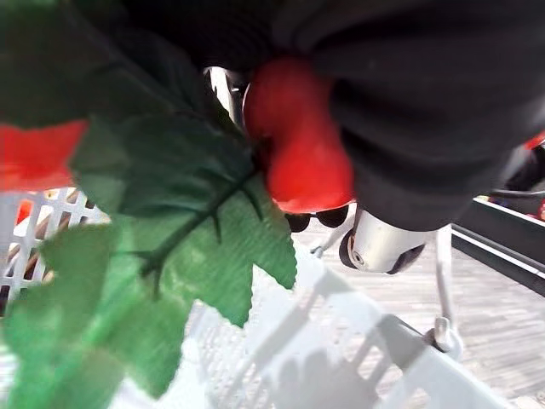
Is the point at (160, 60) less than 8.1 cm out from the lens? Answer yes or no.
Yes
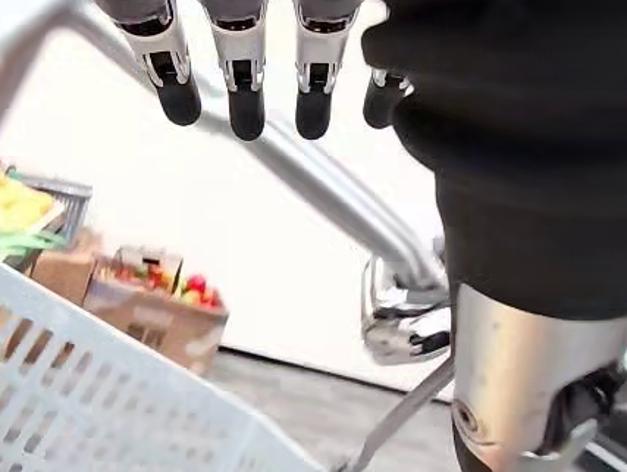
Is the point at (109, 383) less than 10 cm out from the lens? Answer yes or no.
No
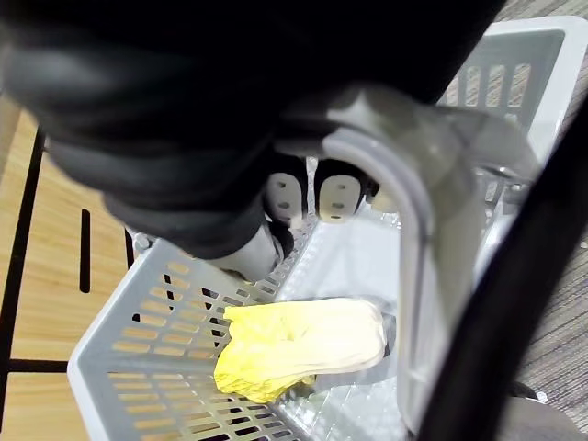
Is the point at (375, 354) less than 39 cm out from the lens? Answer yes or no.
Yes
